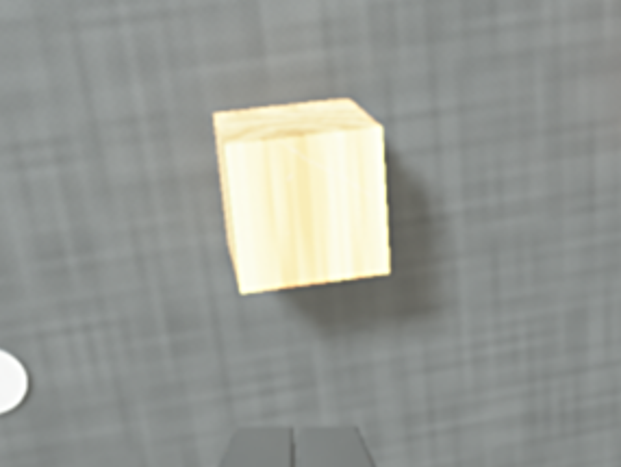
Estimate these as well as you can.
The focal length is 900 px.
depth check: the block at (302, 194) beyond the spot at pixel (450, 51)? nope
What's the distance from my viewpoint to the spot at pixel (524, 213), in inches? 9.9
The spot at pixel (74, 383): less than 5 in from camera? nope
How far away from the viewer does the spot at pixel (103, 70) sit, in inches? 8.6
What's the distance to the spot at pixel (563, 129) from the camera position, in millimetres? 244
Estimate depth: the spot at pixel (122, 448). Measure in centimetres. 25.2
